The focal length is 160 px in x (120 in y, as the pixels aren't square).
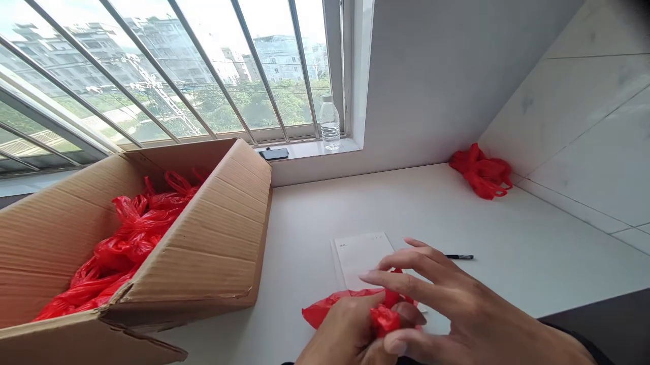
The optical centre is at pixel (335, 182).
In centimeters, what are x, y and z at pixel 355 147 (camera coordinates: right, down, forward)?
(7.9, -18.0, 62.7)

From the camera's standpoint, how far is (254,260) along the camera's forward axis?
28.9 cm

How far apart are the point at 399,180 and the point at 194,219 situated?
2.037 ft

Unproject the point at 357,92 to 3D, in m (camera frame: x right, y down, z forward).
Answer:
(0.073, -0.398, 0.535)

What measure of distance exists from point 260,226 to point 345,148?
1.510 ft

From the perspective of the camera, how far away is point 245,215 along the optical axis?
12.51 inches

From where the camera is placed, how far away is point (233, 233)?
0.275 metres

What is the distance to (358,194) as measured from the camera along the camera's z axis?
628 millimetres

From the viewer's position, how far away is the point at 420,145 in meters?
0.651

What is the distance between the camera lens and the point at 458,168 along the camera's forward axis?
657 millimetres

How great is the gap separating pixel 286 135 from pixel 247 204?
447 millimetres

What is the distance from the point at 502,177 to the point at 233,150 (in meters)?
0.899

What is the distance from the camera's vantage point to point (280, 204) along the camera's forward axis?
2.060 feet

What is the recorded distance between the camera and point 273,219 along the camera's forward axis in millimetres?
631

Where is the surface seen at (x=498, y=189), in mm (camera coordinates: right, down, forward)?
(534, 30, 525)

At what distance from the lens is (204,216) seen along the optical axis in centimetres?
24.4
